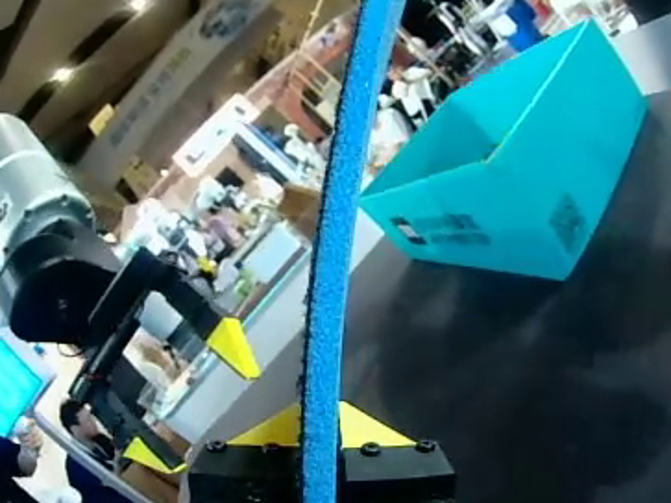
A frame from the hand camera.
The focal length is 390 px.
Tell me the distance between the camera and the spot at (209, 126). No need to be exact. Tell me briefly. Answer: Approximately 620 centimetres.
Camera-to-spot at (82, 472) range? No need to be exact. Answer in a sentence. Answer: I'd estimate 157 centimetres.
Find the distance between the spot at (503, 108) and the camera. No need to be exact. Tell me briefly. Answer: Close to 60 centimetres.
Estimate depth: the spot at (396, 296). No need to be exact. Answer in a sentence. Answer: It's about 60 centimetres away.
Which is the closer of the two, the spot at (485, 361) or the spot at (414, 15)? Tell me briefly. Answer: The spot at (485, 361), it seems.
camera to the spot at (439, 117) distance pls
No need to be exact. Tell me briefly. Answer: Roughly 67 centimetres.
